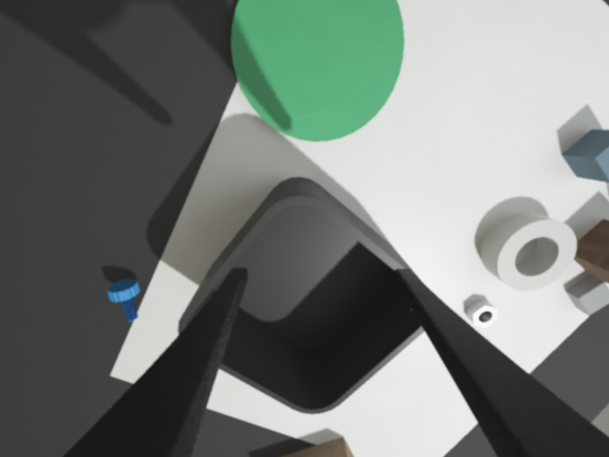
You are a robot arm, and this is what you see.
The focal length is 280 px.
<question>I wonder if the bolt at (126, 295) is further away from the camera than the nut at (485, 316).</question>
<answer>no</answer>
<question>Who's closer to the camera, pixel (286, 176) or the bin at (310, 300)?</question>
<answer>pixel (286, 176)</answer>
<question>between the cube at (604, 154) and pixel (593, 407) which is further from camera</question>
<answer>pixel (593, 407)</answer>
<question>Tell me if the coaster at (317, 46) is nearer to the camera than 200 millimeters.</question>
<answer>yes</answer>
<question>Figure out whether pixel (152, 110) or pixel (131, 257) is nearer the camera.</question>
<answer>pixel (152, 110)</answer>
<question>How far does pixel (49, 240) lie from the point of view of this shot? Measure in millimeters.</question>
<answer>about 201 millimeters</answer>
